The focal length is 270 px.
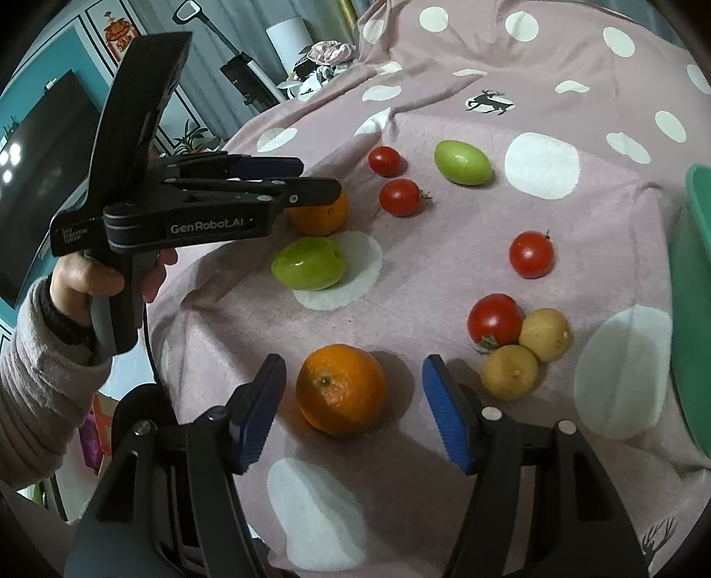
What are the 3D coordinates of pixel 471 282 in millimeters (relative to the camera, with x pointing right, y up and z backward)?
(70, 5, -157)

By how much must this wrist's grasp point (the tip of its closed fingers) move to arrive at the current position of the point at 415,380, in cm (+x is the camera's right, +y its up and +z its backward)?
(2.9, -1.0, -0.6)

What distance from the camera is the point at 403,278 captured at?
0.573ft

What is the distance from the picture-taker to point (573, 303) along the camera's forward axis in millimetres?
120

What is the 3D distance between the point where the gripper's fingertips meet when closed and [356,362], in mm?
14

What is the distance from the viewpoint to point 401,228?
19.9 cm

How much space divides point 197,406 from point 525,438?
0.609ft

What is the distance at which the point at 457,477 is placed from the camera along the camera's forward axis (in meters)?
0.10

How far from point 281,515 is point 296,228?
20.1 cm

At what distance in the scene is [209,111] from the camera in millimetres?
1632

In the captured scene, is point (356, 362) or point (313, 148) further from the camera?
point (313, 148)

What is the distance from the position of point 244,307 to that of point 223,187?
0.10m

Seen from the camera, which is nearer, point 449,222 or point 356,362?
point 356,362

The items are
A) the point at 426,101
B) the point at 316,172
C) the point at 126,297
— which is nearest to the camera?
the point at 126,297

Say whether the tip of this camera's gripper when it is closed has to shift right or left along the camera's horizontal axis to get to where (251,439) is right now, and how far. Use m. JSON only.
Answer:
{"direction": "left", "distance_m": 0.034}

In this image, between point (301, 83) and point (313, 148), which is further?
point (301, 83)

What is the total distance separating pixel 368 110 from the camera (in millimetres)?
342

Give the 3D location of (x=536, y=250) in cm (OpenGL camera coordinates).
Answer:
(10.2, 2.3, -13.1)

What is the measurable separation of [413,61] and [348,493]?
66.5cm

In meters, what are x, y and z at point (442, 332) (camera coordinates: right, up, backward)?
(0.047, -0.023, -0.146)

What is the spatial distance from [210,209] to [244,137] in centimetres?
41.0

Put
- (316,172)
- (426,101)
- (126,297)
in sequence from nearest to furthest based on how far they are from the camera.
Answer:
(126,297)
(316,172)
(426,101)

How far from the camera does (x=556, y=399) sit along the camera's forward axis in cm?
9.9

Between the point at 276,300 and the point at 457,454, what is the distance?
6.31 inches

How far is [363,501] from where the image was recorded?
87mm

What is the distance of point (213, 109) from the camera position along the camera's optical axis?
5.266 ft

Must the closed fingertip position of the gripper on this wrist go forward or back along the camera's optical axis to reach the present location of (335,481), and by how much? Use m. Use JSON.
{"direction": "back", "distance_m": 0.036}
